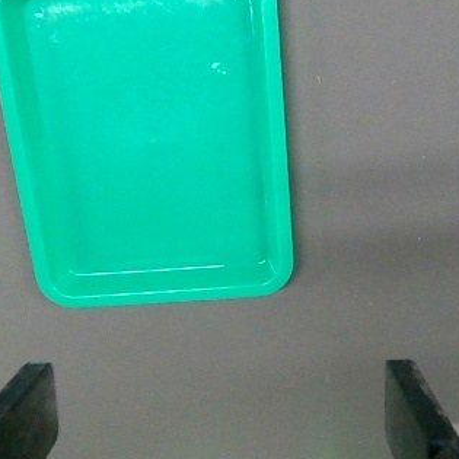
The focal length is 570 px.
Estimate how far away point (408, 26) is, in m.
0.54
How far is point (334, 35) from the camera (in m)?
0.54
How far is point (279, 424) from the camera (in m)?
0.66
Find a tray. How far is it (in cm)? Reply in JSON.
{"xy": [139, 69], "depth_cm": 54.6}
